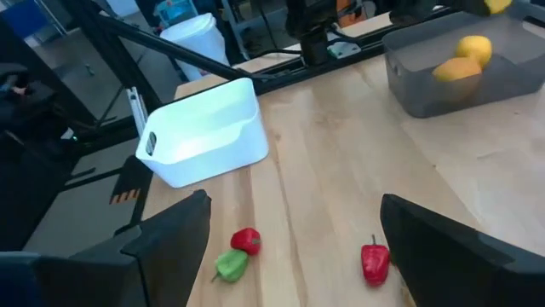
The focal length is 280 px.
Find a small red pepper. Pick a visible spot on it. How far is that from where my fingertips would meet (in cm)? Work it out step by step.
Where the fingertips would meet: pixel (301, 202), depth ~ 10.9 cm
Small red pepper: pixel (244, 240), depth ~ 31.9 cm
Ahead = object depth - fingertip depth = 31.9 - 10.9 = 21.0 cm
Right of the fingertips ~ -4.5 cm
Down from the fingertips ~ 7.9 cm
Distance = sqrt(ahead**2 + right**2 + down**2) = sqrt(21.0**2 + (-4.5)**2 + 7.9**2) = 22.9 cm
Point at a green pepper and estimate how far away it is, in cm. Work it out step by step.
Position in the image: (232, 263)
Opposite edges: (229, 281), (231, 250)
Size in pixels = sqrt((231 - 229)**2 + (281 - 250)**2) = 31 px
Physical size ~ 3.3 cm
Depth = focal length * physical size / size in pixels = 280 * 3.3 / 31 = 29.8 cm
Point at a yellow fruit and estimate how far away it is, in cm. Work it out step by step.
Position in the image: (473, 48)
Opposite edges: (460, 41), (491, 56)
Size in pixels = sqrt((491 - 460)**2 + (56 - 41)**2) = 34 px
Physical size ~ 4.8 cm
Depth = focal length * physical size / size in pixels = 280 * 4.8 / 34 = 39.5 cm
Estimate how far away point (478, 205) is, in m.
0.291
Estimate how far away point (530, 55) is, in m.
0.384
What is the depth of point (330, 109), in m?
0.481
